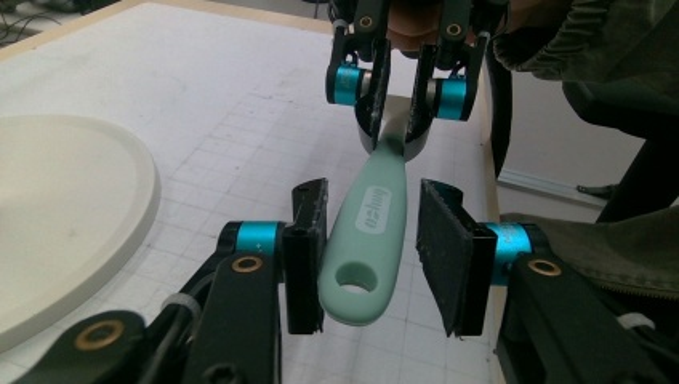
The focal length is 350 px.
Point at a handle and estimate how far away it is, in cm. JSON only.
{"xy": [364, 247], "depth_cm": 7.9}
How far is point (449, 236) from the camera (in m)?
0.084
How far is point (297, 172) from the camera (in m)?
0.281
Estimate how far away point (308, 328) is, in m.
0.079
